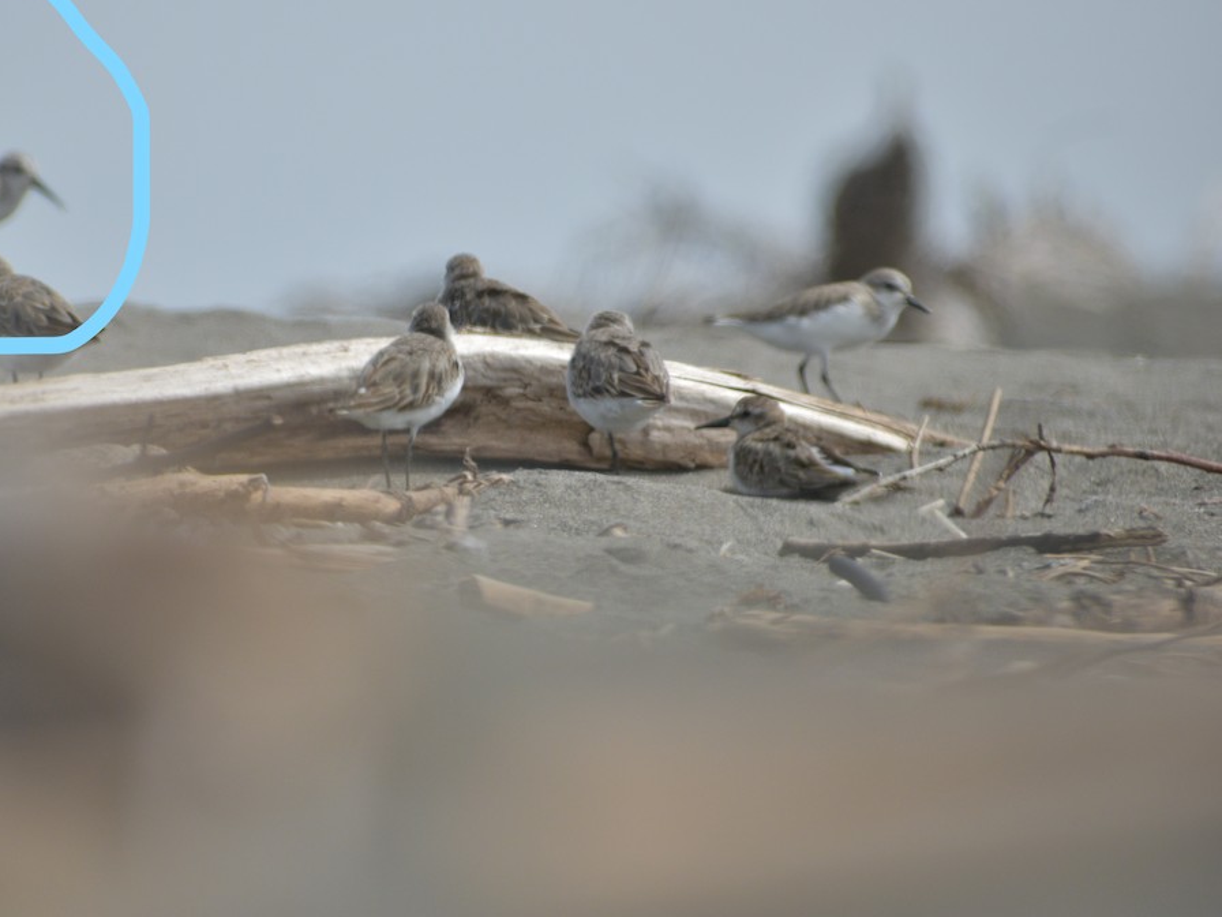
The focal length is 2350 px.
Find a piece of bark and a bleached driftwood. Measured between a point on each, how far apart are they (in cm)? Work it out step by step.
Piece of bark: pixel (982, 545), depth ≈ 147.7 cm
Bleached driftwood: pixel (273, 497), depth ≈ 145.4 cm
Difference across the image ≈ 44.5 cm
Depth difference = 147.7 - 145.4 = 2.3 cm
Straight-line distance = sqrt(difference across the image^2 + depth difference^2) = sqrt(44.5^2 + 2.3^2) = 44.6 cm
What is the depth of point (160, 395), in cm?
174.1
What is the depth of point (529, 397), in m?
1.948
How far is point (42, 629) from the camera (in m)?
0.836
